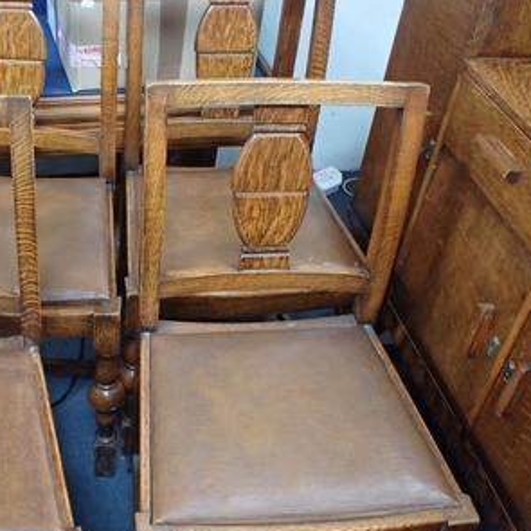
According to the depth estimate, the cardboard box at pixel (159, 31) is 6.6 feet from the camera.
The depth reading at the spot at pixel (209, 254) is 5.4 feet.
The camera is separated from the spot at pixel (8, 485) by 4.4 feet.
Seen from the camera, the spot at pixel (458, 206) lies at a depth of 5.7 feet.
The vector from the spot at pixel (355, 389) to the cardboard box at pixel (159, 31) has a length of 2.9 feet.
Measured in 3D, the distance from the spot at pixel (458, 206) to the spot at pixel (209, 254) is 1.4 feet.
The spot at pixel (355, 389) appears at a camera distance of 4.8 feet.
